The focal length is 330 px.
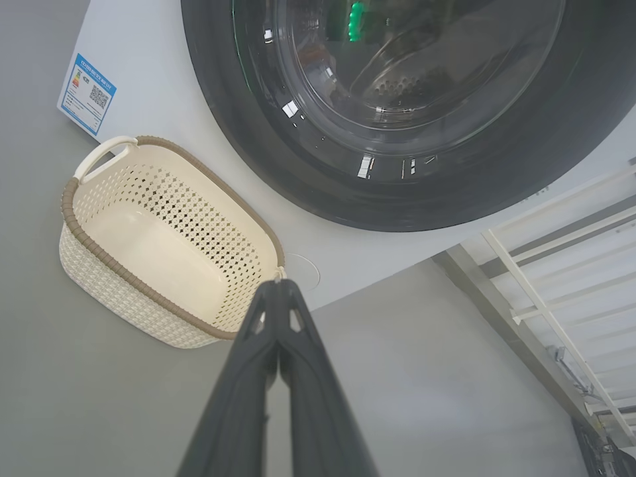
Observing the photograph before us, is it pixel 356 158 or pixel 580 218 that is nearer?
pixel 356 158

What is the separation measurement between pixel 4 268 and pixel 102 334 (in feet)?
0.443

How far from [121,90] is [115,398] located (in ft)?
1.318

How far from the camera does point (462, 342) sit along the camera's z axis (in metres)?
1.254

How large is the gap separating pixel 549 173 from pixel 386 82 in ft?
0.681

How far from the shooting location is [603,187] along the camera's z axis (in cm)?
130.4

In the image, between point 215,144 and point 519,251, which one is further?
point 519,251

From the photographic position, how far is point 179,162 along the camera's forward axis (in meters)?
0.459

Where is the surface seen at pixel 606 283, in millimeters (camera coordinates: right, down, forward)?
(1297, 205, 1544)

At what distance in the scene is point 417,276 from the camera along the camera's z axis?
4.080 ft

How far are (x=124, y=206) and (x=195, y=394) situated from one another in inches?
11.87

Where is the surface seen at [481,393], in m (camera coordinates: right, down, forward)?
(0.554, 0.529, 1.158)

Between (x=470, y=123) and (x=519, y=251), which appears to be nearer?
(x=470, y=123)

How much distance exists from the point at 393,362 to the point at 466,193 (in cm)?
58.2

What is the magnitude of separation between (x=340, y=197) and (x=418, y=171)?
99mm

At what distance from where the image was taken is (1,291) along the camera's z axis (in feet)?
1.061

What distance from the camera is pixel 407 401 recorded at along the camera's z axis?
812 mm

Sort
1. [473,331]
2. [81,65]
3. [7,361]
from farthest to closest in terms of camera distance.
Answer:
[473,331]
[81,65]
[7,361]

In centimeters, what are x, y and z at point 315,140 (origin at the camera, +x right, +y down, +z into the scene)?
(-0.4, -12.4, 41.2)

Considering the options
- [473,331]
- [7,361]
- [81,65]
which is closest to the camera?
[7,361]

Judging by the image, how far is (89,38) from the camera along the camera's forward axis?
0.376 meters

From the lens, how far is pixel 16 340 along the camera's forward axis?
315 mm

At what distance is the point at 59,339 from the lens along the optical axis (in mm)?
346
